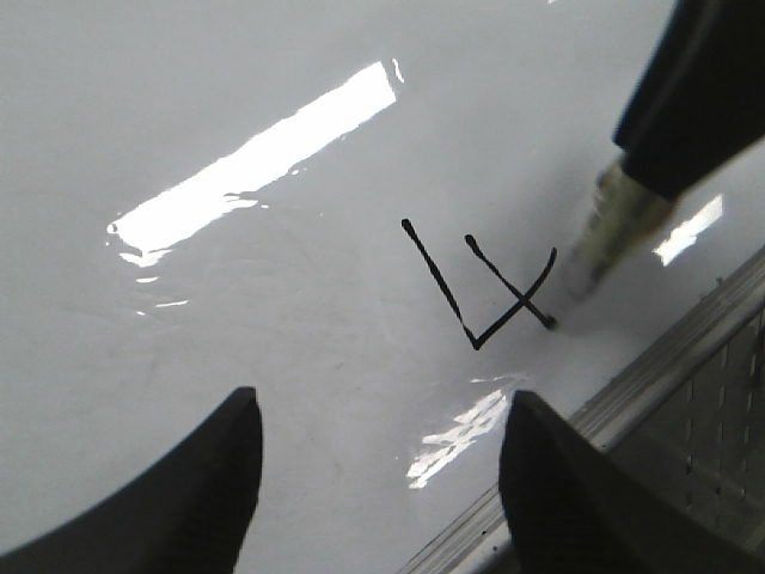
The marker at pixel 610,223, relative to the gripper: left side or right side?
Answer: right
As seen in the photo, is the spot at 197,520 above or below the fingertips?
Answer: below
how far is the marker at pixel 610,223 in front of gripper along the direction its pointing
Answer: 10.5 cm
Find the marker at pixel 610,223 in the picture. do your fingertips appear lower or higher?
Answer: lower
